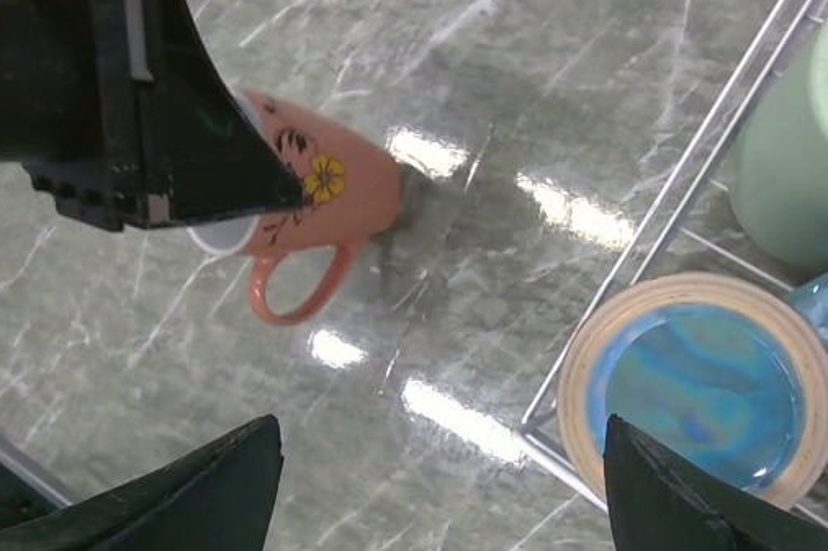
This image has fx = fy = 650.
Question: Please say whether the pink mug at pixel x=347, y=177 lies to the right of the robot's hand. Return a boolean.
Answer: false

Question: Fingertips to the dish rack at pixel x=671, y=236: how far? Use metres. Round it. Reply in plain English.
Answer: The dish rack at pixel x=671, y=236 is located 0.25 metres from the end effector's fingertips.

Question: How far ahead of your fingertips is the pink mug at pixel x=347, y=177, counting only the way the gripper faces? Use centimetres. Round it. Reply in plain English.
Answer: Moving straight along its axis, the tool tip reaches the level of the pink mug at pixel x=347, y=177 after 20 centimetres.

